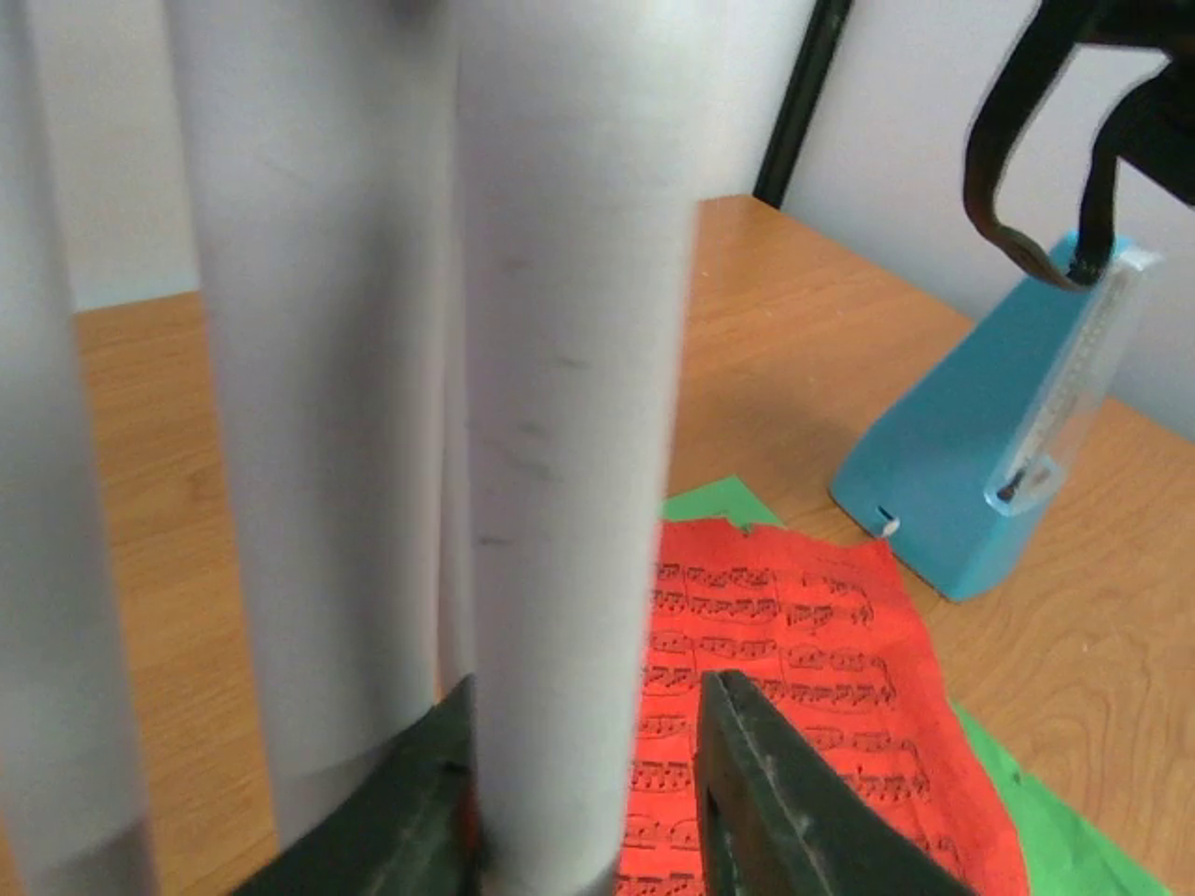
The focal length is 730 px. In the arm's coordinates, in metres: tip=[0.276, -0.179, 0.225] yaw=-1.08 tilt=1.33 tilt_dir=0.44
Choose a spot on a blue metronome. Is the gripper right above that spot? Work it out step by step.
Blue metronome: at (956, 475)
Spot straight below the gripper: below the picture
Gap right in the picture ≈ 0.228 m
Gap up in the picture ≈ 0.257 m
Picture right, in the arm's axes = (cos(yaw), sin(yaw)) = (cos(-1.08), sin(-1.08)) = (0.471, -0.882)
Picture up, in the arm's axes = (-sin(yaw), cos(yaw)) = (0.882, 0.471)
Move = gap right × picture right + gap up × picture up = 0.228 × (0.471, -0.882) + 0.257 × (0.882, 0.471) = (0.334, -0.080) m
New position = tip + move = (0.276, -0.179) + (0.334, -0.080) = (0.610, -0.259) m
Distance to move = √(0.334² + (-0.080)²) = 0.343 m
Lined up (within 0.02 m)? 0.343 ≥ 0.02, so no
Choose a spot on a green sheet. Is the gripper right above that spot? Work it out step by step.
Green sheet: at (1072, 859)
Spot straight below the gripper: below the picture
Gap right in the picture ≈ 0.244 m
Gap up in the picture ≈ 0.082 m
Picture right, in the arm's axes = (cos(yaw), sin(yaw)) = (cos(-1.08), sin(-1.08)) = (0.471, -0.882)
Picture up, in the arm's axes = (-sin(yaw), cos(yaw)) = (0.882, 0.471)
Move = gap right × picture right + gap up × picture up = 0.244 × (0.471, -0.882) + 0.082 × (0.882, 0.471) = (0.187, -0.177) m
New position = tip + move = (0.276, -0.179) + (0.187, -0.177) = (0.463, -0.356) m
Distance to move = √(0.187² + (-0.177)²) = 0.257 m
Lined up (within 0.02 m)? 0.257 ≥ 0.02, so no
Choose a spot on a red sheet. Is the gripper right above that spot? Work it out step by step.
Red sheet: at (815, 616)
Spot straight below the gripper: below the picture
Gap right in the picture ≈ 0.154 m
Gap up in the picture ≈ 0.197 m
Picture right, in the arm's axes = (cos(yaw), sin(yaw)) = (cos(-1.08), sin(-1.08)) = (0.471, -0.882)
Picture up, in the arm's axes = (-sin(yaw), cos(yaw)) = (0.882, 0.471)
Move = gap right × picture right + gap up × picture up = 0.154 × (0.471, -0.882) + 0.197 × (0.882, 0.471) = (0.246, -0.043) m
New position = tip + move = (0.276, -0.179) + (0.246, -0.043) = (0.522, -0.222) m
Distance to move = √(0.246² + (-0.043)²) = 0.250 m
Lined up (within 0.02 m)? 0.250 ≥ 0.02, so no
